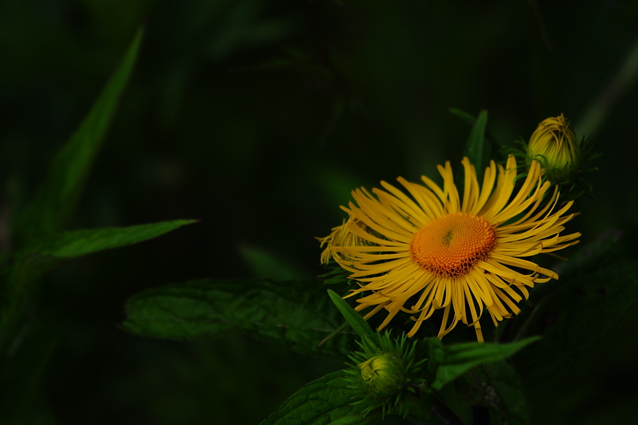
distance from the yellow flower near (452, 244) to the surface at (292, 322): 3.2 centimeters.
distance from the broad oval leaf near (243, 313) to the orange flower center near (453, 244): 4.0 centimeters.
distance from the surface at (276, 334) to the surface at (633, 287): 6.5 centimeters.
